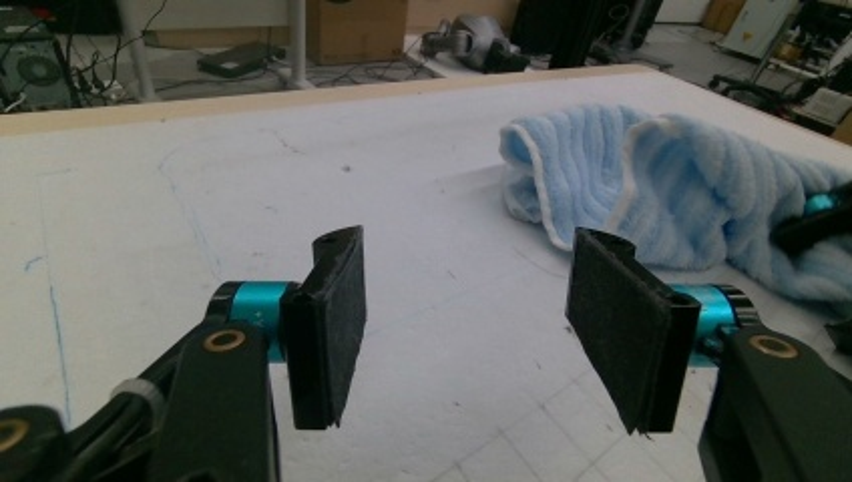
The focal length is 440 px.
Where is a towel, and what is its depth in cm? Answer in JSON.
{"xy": [662, 179], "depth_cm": 23.1}
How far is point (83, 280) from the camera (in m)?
0.169
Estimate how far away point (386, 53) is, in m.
2.345
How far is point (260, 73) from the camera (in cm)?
196.1
